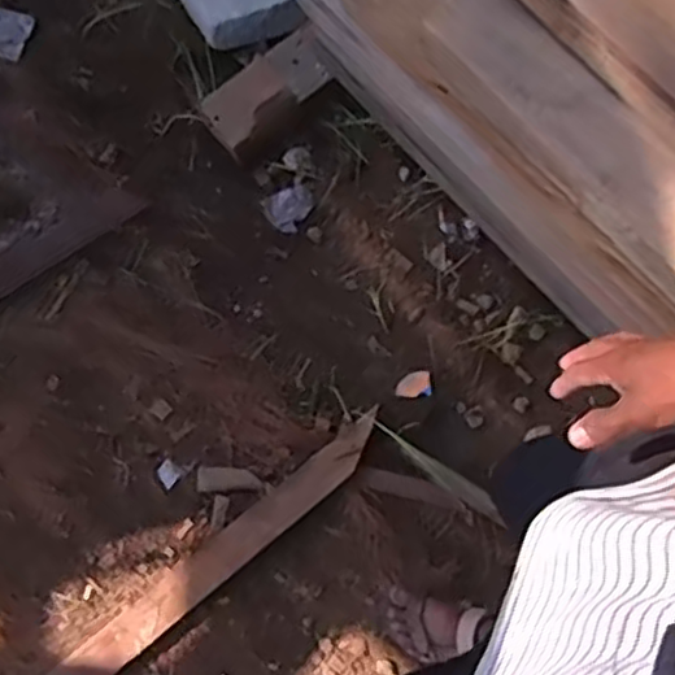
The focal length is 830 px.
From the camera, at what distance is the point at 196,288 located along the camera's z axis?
146.7cm

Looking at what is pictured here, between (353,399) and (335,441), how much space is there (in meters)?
0.079

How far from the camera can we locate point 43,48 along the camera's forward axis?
1.573 meters

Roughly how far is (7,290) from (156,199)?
0.309 m

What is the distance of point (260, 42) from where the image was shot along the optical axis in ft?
5.140

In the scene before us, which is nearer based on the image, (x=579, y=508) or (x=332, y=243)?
(x=579, y=508)

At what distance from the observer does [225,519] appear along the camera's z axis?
1366 millimetres

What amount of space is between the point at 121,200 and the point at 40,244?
0.536ft

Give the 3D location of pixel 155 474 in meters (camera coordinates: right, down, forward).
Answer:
(-0.309, 0.232, 1.393)

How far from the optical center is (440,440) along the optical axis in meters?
1.369

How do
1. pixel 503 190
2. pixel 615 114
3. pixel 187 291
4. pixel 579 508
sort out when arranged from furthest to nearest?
pixel 187 291 > pixel 503 190 > pixel 615 114 > pixel 579 508

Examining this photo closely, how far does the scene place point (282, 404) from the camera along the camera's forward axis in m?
1.406

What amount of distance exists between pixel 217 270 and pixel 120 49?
0.472 meters

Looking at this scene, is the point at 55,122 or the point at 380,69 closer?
the point at 380,69

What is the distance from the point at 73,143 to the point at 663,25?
0.997 metres

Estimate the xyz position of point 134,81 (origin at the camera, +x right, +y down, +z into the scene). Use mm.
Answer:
(-378, -476, 1555)

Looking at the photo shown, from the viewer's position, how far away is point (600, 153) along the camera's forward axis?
1133mm

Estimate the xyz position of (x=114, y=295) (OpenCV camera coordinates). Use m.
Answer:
(-0.394, -0.074, 1.463)

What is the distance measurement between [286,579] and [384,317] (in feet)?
1.548

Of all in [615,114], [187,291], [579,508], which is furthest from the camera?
[187,291]

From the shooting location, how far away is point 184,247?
148.5cm

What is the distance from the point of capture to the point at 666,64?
3.448 ft
